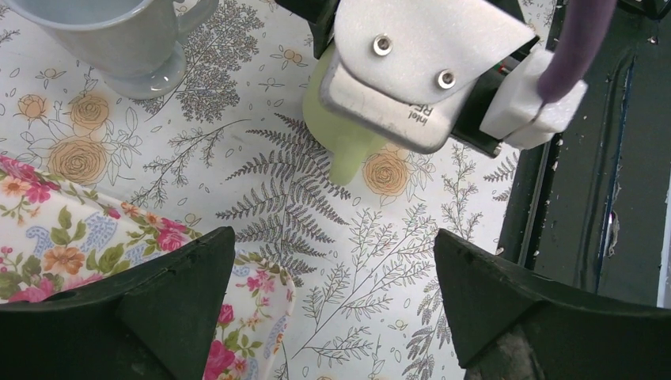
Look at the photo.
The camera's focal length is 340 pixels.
Assuming grippers parked at each side edge of the image and the closer one picks things up, will the left gripper pick up the grey-blue mug at [119, 40]?
[A] yes
[B] no
[A]

Would the grey-blue mug at [119, 40] be in the half of this photo touching the neighbouring image if the neighbour went on the left?
[A] no
[B] yes
[B]

